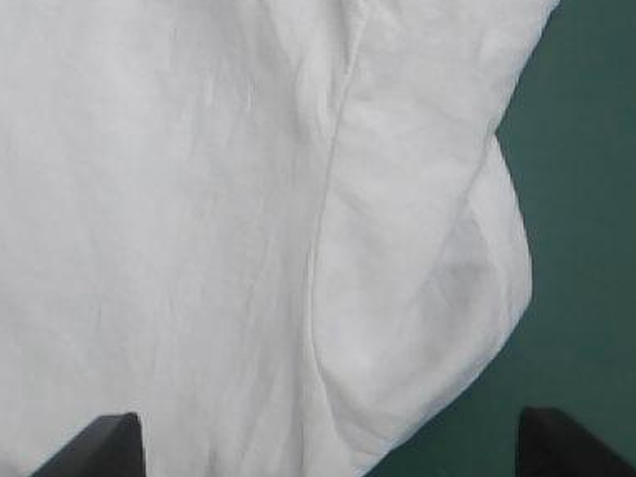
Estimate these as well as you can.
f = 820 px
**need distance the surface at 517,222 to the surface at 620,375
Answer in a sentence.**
The distance of the surface at 517,222 from the surface at 620,375 is about 6.3 cm.

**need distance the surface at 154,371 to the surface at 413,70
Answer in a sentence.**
The distance of the surface at 154,371 from the surface at 413,70 is about 14.1 cm.

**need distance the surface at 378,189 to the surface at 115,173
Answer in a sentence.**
The distance of the surface at 378,189 from the surface at 115,173 is about 9.6 cm.

